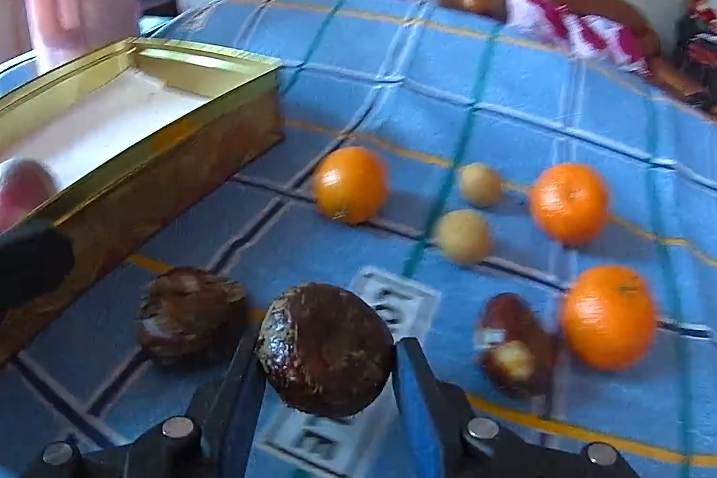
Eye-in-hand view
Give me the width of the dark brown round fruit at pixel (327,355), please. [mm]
37

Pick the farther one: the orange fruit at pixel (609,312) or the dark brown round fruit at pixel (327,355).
orange fruit

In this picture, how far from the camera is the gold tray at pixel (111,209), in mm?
169

